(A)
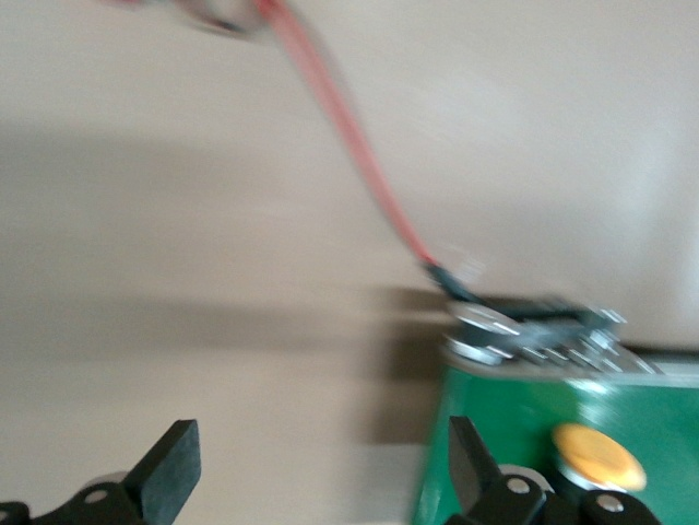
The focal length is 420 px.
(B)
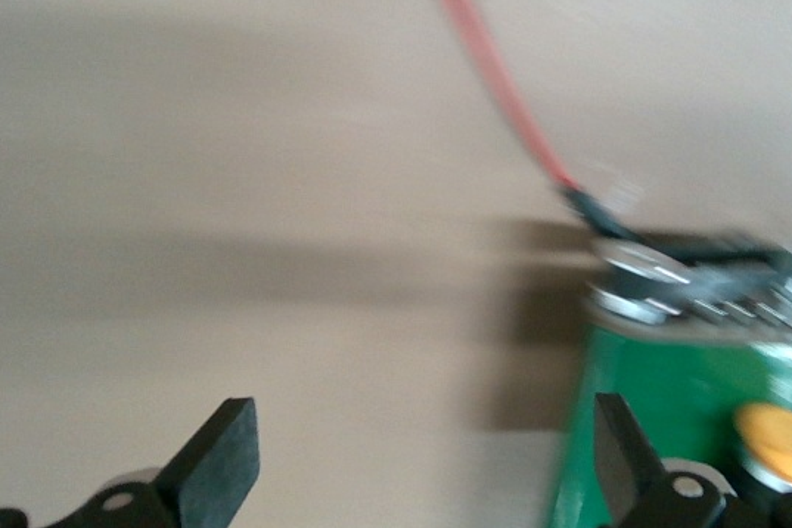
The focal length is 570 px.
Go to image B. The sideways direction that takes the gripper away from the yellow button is left.
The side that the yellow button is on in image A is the right.
